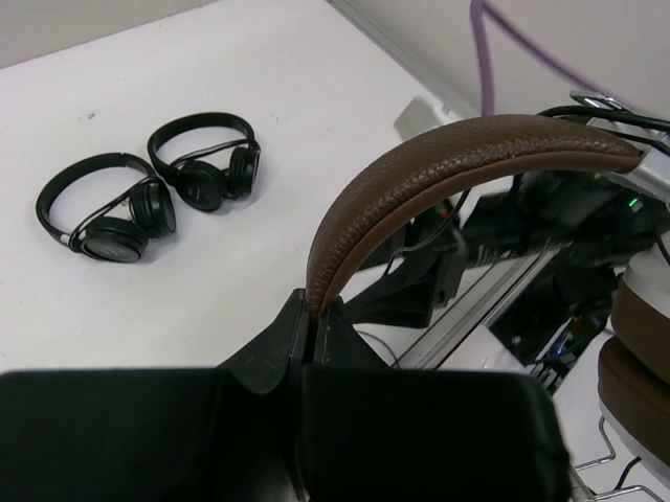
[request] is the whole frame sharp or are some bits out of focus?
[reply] The headphones on the table look fairly sharp, but parts of the background on the right are blurry.
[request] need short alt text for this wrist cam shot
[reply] Gripper near headphones on a white table
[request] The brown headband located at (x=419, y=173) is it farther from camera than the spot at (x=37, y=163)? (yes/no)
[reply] no
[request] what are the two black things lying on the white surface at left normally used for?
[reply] They're headphones, worn over the head for listening to audio.
